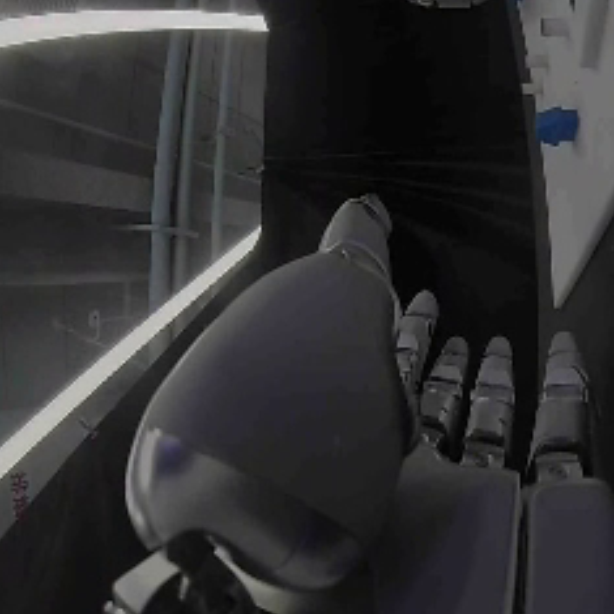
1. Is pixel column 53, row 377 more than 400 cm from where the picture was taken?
No.
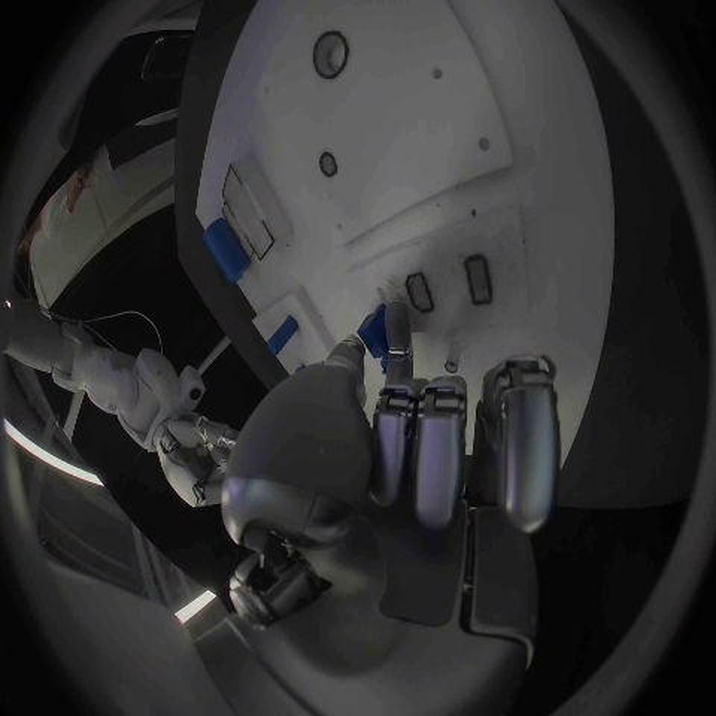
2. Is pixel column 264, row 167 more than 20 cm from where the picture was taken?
No.
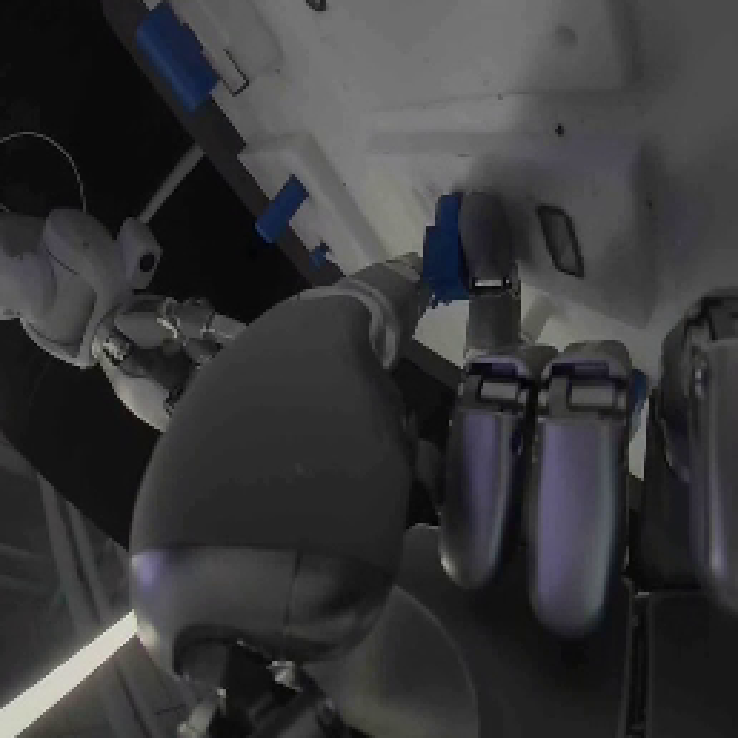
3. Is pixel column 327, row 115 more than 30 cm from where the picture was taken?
No.
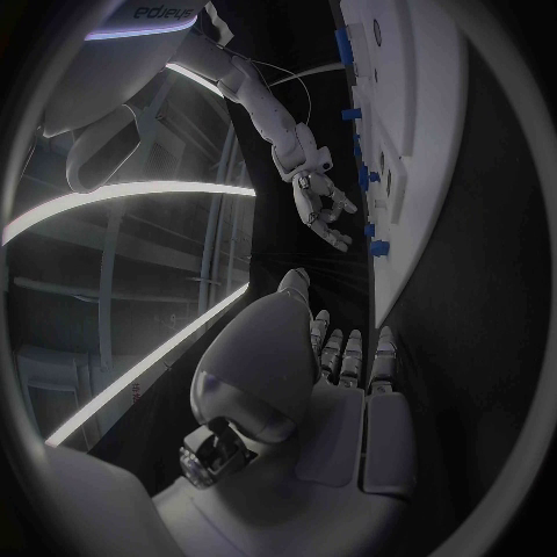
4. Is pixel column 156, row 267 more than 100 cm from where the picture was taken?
Yes.
